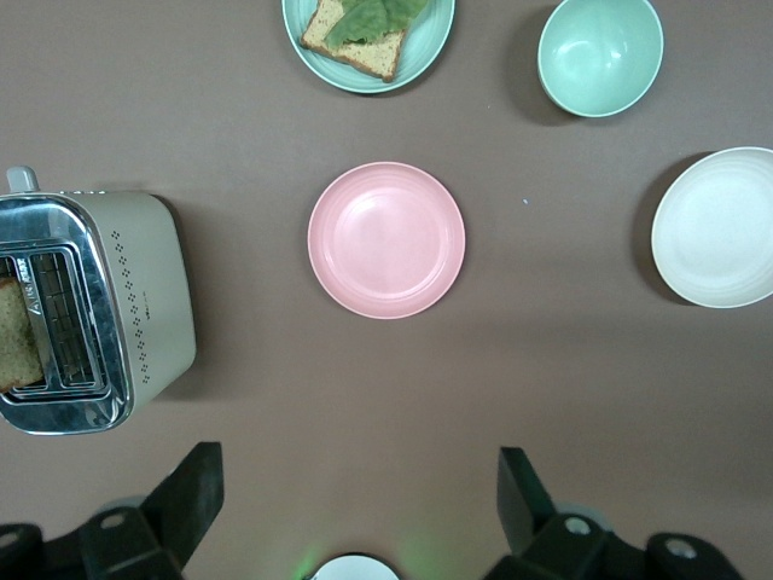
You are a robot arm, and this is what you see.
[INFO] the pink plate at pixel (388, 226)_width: 200 millimeters
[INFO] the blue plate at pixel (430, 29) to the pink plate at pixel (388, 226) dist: 238 millimeters
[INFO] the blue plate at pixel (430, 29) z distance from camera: 549 millimeters
